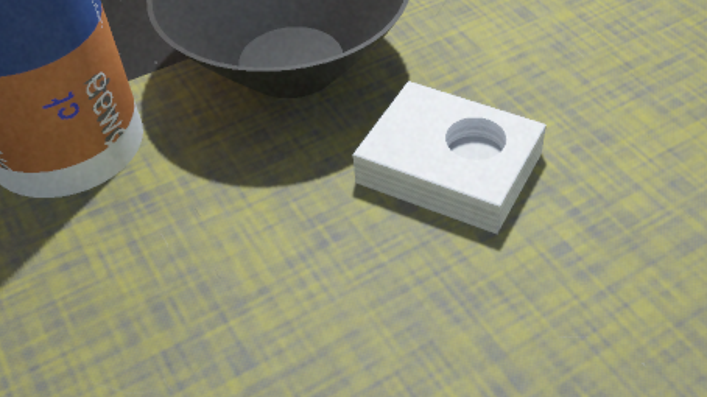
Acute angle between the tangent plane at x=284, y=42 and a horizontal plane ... 0 deg
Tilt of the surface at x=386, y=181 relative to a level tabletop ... 90 deg
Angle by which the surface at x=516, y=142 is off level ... 0 deg
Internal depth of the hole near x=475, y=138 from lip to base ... 0.4 in
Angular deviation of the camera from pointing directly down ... 42 deg
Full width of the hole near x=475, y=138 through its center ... 1.0 in
